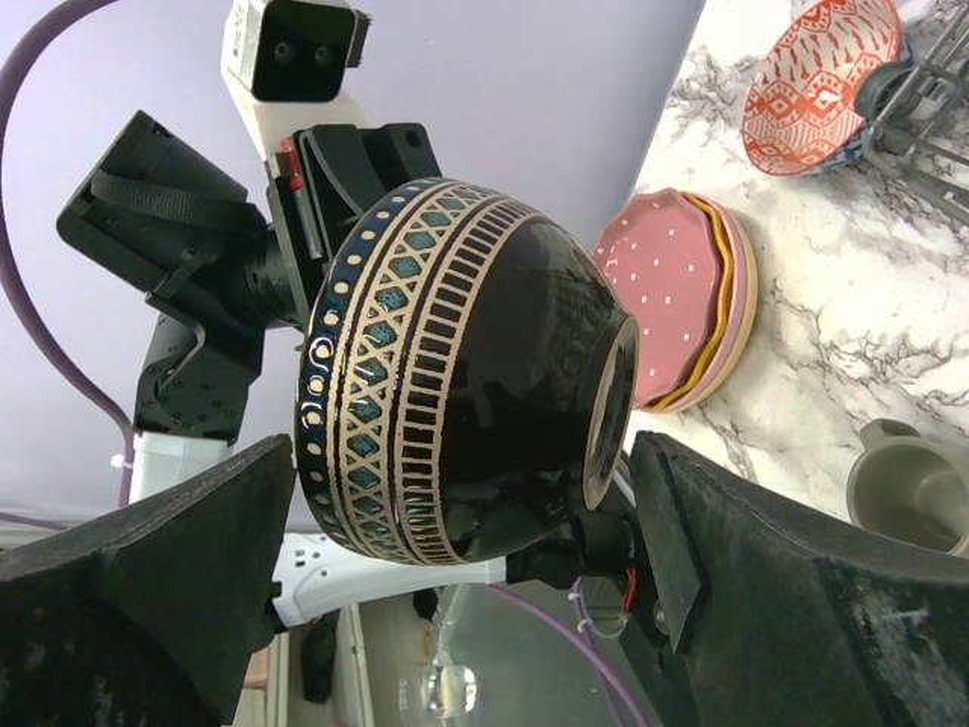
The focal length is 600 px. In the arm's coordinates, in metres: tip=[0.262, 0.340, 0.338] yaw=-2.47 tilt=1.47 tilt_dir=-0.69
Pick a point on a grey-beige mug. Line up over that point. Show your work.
Grey-beige mug: pixel (910, 480)
Where the gripper would land: (465, 445)
Offset right in the picture ~ -0.069 m (as if seen from straight overhead; perspective puts the point's pixel right of the landing spot)
Offset up in the picture ~ 0.041 m (as if seen from straight overhead; perspective puts the point's pixel below the landing spot)
Picture right, in the arm's axes = (cos(yaw), sin(yaw)) = (cos(-2.47), sin(-2.47)) = (-0.783, -0.622)
Picture up, in the arm's axes = (-sin(yaw), cos(yaw)) = (0.622, -0.783)
Move = offset right * picture right + offset up * picture up = -0.069 * (-0.783, -0.622) + 0.041 * (0.622, -0.783) = (0.080, 0.011) m
Goal = tip + move = (0.262, 0.340) + (0.080, 0.011) = (0.342, 0.351) m
Distance to move = sqrt(0.080**2 + 0.011**2) = 0.081 m
Lined up already (within 0.02 m)? 0.081 >= 0.02, so no
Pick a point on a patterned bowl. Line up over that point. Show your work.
Patterned bowl: pixel (470, 364)
Where the gripper would land: (465, 445)
Offset right in the picture ~ 0.028 m
Offset up in the picture ~ 0.007 m
Picture right, in the arm's axes = (cos(yaw), sin(yaw)) = (cos(-2.47), sin(-2.47)) = (-0.783, -0.622)
Picture up, in the arm's axes = (-sin(yaw), cos(yaw)) = (0.622, -0.783)
Move = offset right * picture right + offset up * picture up = 0.028 * (-0.783, -0.622) + 0.007 * (0.622, -0.783) = (-0.018, -0.023) m
Goal = tip + move = (0.262, 0.340) + (-0.018, -0.023) = (0.244, 0.317) m
Distance to move = sqrt((-0.018)**2 + (-0.023)**2) = 0.029 m
Lined up already (within 0.02 m)? 0.029 >= 0.02, so no
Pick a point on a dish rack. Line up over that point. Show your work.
Dish rack: pixel (913, 105)
Where the gripper would land: (465, 445)
Offset right in the picture ~ 0.030 m
Offset up in the picture ~ 0.210 m
Picture right, in the arm's axes = (cos(yaw), sin(yaw)) = (cos(-2.47), sin(-2.47)) = (-0.783, -0.622)
Picture up, in the arm's axes = (-sin(yaw), cos(yaw)) = (0.622, -0.783)
Move = offset right * picture right + offset up * picture up = 0.030 * (-0.783, -0.622) + 0.210 * (0.622, -0.783) = (0.107, -0.183) m
Goal = tip + move = (0.262, 0.340) + (0.107, -0.183) = (0.369, 0.157) m
Distance to move = sqrt(0.107**2 + (-0.183)**2) = 0.212 m
Lined up already (within 0.02 m)? 0.212 >= 0.02, so no
